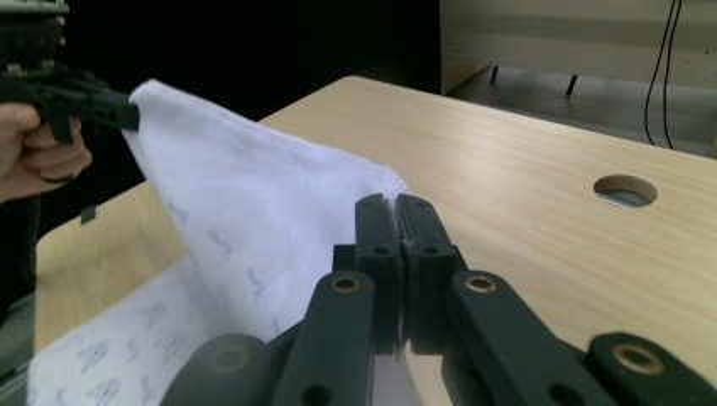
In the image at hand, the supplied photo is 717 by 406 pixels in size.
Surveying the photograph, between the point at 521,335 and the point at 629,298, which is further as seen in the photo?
the point at 629,298

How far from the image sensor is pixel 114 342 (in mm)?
346

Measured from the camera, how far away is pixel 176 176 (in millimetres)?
260

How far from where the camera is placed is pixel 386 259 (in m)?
0.078

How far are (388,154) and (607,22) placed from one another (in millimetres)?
1135

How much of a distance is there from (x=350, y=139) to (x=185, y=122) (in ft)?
0.996

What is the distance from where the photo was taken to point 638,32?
112.4 cm

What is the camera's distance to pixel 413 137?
506 mm

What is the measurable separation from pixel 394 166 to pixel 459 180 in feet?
0.282

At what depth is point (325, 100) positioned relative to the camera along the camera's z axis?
68.0cm

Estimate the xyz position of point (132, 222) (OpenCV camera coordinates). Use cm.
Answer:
(-31.3, 2.6, 51.0)

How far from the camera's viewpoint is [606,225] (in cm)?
31.7

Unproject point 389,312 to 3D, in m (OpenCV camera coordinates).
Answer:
(0.007, 0.024, 0.081)

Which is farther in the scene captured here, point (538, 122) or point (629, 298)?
point (538, 122)

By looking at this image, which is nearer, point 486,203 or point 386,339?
point 386,339

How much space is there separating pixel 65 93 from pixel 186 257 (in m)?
0.200

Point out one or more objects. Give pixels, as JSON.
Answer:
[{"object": "towel", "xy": [252, 220]}]

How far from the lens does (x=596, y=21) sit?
1.179m
